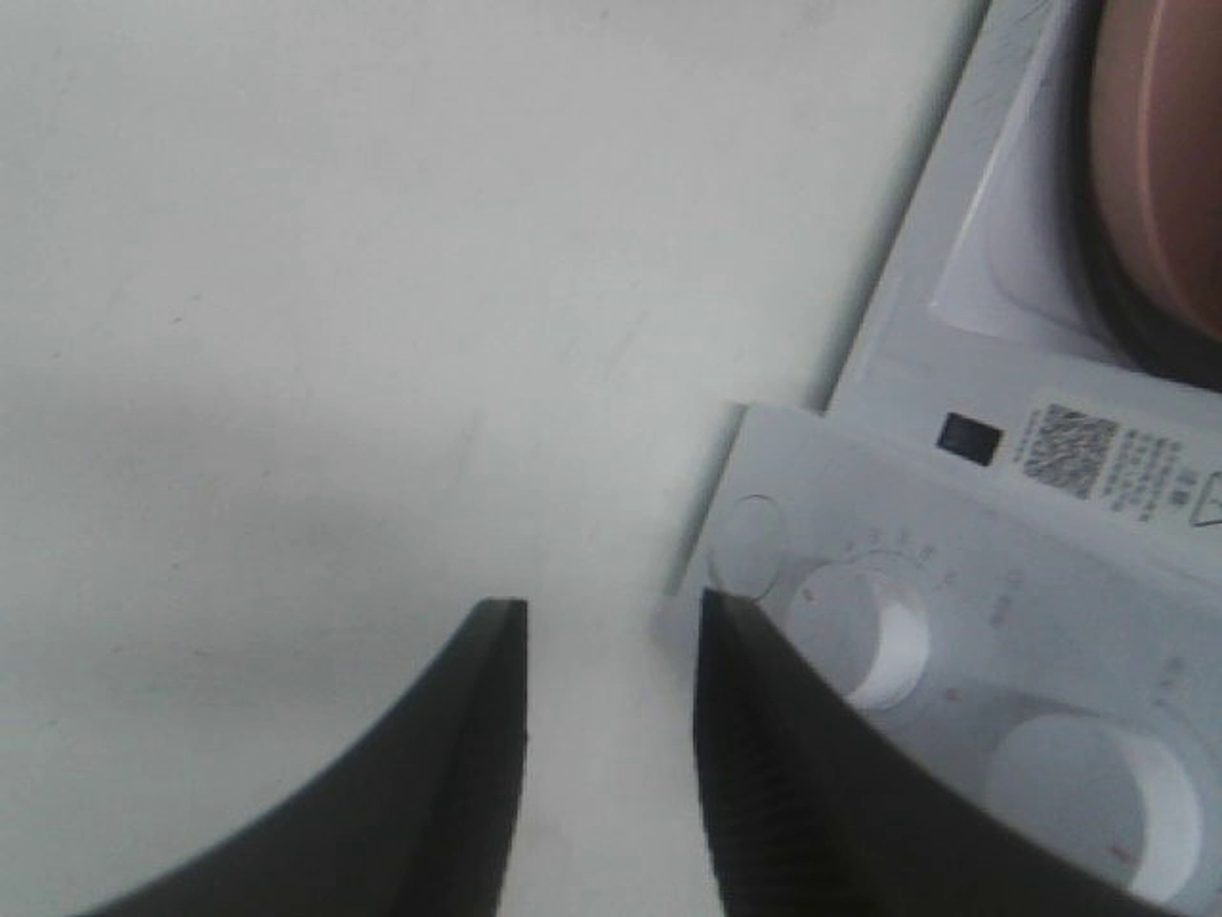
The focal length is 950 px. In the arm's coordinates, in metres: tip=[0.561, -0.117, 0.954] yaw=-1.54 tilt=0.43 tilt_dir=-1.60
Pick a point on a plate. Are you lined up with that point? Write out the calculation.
Plate: pixel (1163, 153)
Spot straight below the gripper: (324, 299)
Offset right in the image: about 0.269 m
Offset up in the image: about 0.038 m
Image right, in the arm's axes = (cos(yaw), sin(yaw)) = (cos(-1.54), sin(-1.54)) = (0.031, -1.000)
Image up, in the arm's axes = (-sin(yaw), cos(yaw)) = (1.000, 0.031)
Move = offset right * image right + offset up * image up = 0.269 * (0.031, -1.000) + 0.038 * (1.000, 0.031) = (0.046, -0.268) m
Target = tip + move = (0.561, -0.117) + (0.046, -0.268) = (0.607, -0.385) m
Length of the move = sqrt(0.046^2 + (-0.268)^2) = 0.272 m
Lined up (within 0.02 m)? 0.272 >= 0.02, so no
